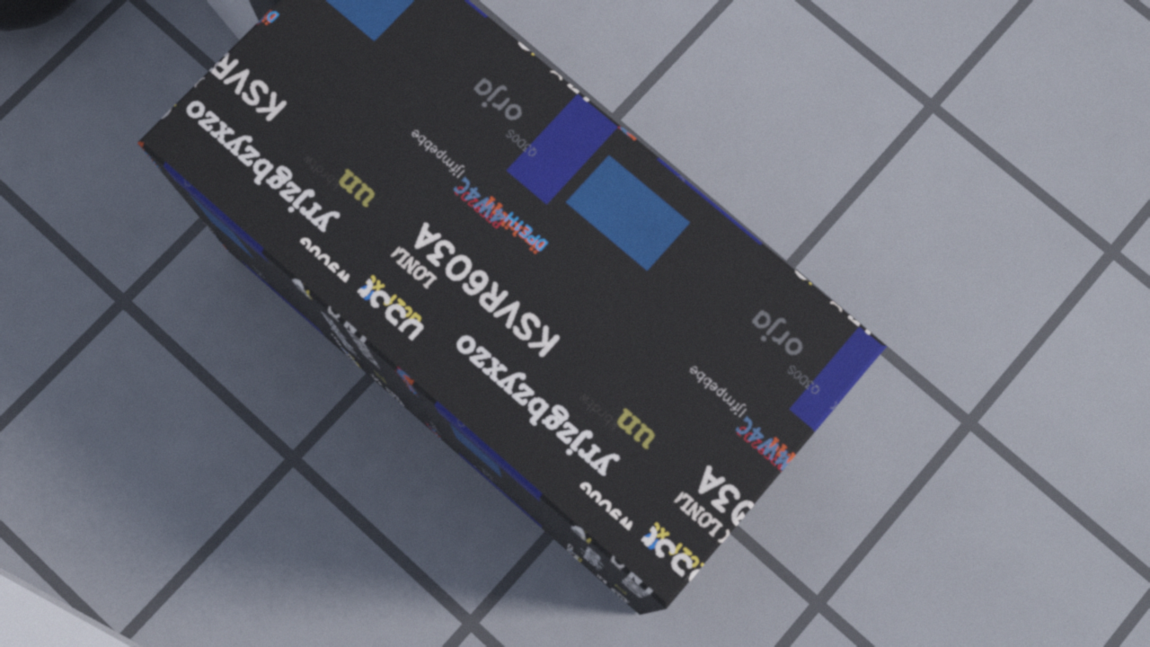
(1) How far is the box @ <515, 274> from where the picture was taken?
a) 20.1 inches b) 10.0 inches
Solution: b) 10.0 inches
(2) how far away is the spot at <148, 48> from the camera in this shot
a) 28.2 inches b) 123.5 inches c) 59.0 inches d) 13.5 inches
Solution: d) 13.5 inches
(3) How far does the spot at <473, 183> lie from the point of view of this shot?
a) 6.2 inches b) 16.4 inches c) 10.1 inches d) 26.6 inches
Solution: c) 10.1 inches
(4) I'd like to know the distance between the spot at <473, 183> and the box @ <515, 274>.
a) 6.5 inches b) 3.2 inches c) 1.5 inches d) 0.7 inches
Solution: d) 0.7 inches
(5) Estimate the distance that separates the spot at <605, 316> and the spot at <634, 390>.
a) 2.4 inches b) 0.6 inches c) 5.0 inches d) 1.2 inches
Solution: b) 0.6 inches
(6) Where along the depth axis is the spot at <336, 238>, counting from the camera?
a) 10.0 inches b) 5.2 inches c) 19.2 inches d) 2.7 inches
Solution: a) 10.0 inches
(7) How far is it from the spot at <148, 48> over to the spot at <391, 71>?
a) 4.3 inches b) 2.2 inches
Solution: a) 4.3 inches
